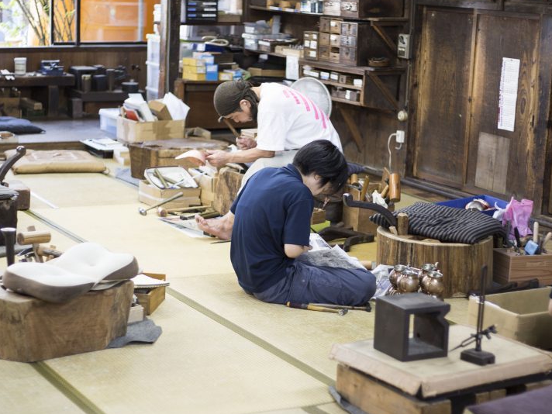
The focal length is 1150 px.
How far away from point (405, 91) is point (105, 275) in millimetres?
5370

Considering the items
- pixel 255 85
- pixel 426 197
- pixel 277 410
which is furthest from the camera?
pixel 255 85

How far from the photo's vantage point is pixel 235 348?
18.9ft

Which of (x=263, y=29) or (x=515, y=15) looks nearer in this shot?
(x=515, y=15)

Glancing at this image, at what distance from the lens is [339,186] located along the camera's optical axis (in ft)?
21.0

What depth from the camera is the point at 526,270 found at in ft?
22.9

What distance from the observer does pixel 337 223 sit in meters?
8.52

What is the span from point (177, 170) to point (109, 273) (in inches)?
154

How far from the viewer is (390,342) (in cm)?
474

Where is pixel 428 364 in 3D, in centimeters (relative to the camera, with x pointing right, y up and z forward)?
(62, -64, 470)

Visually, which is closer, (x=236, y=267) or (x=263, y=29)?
(x=236, y=267)

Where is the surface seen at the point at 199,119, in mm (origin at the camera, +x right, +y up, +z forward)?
(-813, 929, 12294)

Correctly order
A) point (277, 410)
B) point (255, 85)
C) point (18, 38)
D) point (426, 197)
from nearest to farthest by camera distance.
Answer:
point (277, 410) < point (426, 197) < point (255, 85) < point (18, 38)

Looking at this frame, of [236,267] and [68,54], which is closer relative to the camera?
[236,267]

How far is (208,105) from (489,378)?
7953 mm

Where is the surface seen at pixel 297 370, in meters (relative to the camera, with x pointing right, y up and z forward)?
(0.10, -0.78, 5.45)

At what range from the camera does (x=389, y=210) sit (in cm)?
742

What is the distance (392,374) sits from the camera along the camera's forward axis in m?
4.66

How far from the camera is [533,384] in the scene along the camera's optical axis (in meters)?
4.85

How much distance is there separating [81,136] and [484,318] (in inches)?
295

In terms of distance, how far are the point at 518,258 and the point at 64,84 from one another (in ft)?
27.0

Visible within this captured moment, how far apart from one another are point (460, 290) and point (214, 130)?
6.06 meters

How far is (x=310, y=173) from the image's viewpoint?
633 cm
